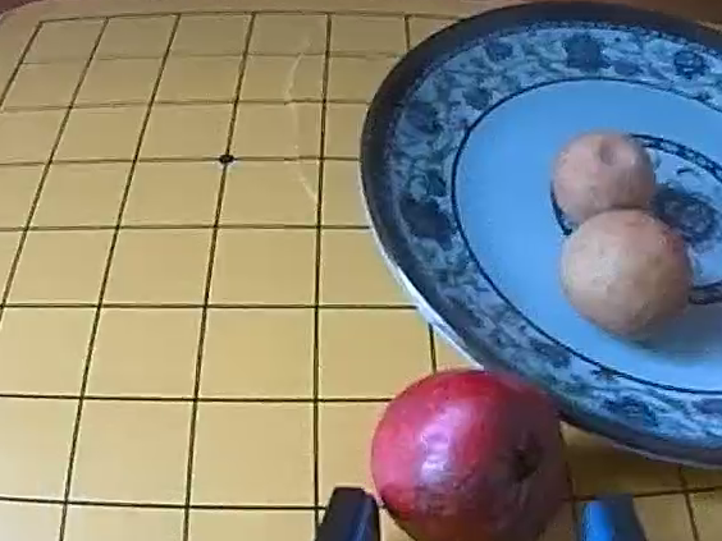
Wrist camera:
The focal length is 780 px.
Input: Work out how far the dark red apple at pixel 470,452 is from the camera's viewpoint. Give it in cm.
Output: ~11.2 cm.
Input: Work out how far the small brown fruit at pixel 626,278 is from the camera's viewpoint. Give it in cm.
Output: ~14.7 cm.
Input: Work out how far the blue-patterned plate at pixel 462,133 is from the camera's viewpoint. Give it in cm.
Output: ~19.1 cm.
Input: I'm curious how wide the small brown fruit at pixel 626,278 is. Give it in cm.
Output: ~2.6 cm.
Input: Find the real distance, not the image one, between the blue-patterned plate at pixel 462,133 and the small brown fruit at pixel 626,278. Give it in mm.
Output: ~66 mm.
